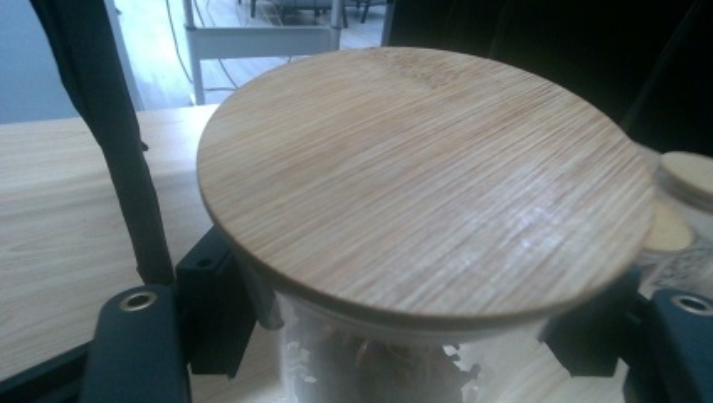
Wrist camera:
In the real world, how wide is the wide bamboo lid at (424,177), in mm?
76 mm
